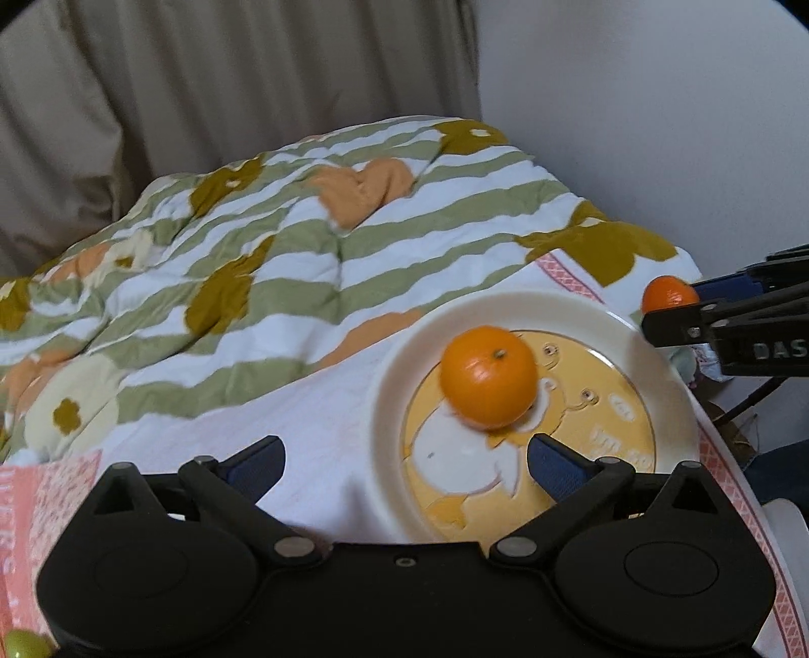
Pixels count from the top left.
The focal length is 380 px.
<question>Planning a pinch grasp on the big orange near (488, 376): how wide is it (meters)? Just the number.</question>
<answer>0.056</answer>
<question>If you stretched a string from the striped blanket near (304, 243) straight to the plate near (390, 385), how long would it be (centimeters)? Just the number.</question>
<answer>45.9</answer>
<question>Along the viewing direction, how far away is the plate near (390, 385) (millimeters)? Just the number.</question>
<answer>224</answer>
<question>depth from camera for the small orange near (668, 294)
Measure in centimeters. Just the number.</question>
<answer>16.0</answer>
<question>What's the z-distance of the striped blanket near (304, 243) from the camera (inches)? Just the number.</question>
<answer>23.7</answer>
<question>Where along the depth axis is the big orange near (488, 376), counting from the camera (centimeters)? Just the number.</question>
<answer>19.6</answer>
